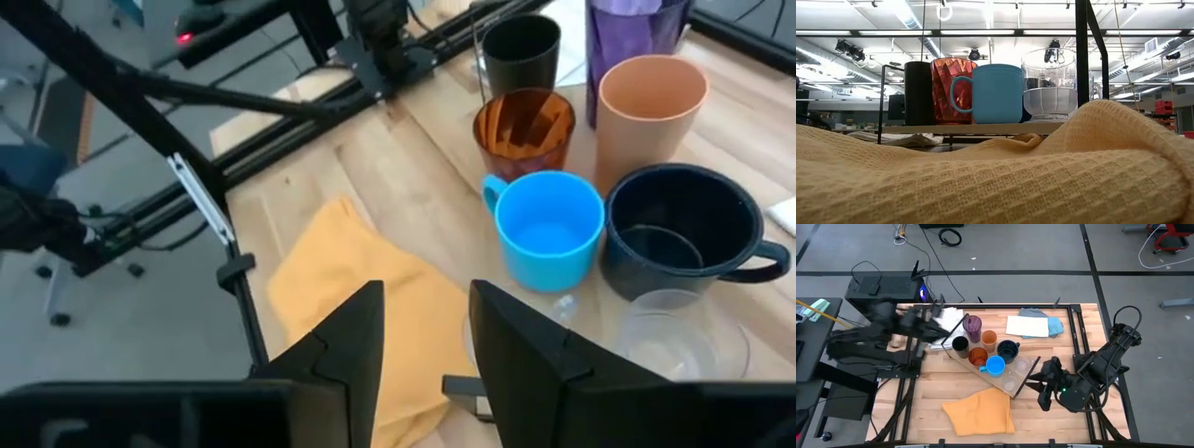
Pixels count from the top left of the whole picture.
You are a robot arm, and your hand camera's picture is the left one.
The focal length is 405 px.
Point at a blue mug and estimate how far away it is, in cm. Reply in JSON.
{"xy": [547, 231], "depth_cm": 40.7}
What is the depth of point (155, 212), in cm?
70.8
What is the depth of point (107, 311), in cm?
184.0
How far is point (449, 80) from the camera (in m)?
0.665
